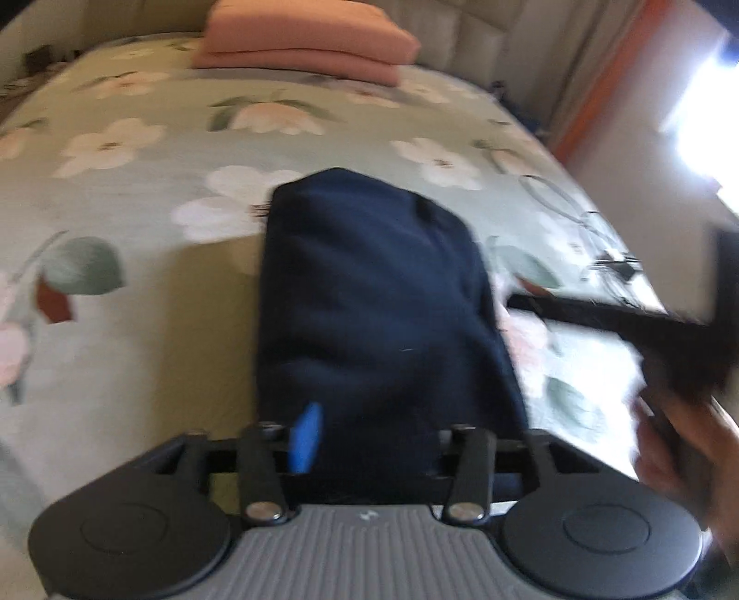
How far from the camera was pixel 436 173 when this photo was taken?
59.4 cm

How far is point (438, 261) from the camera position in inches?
12.37

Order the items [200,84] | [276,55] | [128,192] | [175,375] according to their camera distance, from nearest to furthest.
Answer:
[175,375] < [128,192] < [200,84] < [276,55]

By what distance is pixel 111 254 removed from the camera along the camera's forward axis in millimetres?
301

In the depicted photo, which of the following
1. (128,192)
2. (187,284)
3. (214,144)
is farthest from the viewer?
(214,144)

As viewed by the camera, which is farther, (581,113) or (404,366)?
(581,113)

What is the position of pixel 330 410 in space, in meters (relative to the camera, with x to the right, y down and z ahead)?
(-0.021, 0.050, 0.202)

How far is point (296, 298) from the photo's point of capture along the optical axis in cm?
24.2

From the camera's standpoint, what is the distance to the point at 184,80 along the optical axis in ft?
1.919

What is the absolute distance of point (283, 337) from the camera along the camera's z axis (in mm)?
228

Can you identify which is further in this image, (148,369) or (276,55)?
(276,55)

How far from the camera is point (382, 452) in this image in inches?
7.71

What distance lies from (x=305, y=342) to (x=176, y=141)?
18.45 inches

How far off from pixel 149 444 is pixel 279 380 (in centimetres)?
13.1

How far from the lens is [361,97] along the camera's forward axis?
0.732 meters

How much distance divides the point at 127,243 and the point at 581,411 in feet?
1.944

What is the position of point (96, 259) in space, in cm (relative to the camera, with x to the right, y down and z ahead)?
(-29.9, -7.6, 29.1)

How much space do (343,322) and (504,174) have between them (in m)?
0.692

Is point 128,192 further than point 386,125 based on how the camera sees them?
No

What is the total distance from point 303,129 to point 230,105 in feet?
0.578

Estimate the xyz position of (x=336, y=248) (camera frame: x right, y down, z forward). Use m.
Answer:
(-0.023, -0.062, 0.266)

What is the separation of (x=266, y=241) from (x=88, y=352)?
0.200 m

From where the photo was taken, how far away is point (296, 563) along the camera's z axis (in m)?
0.046
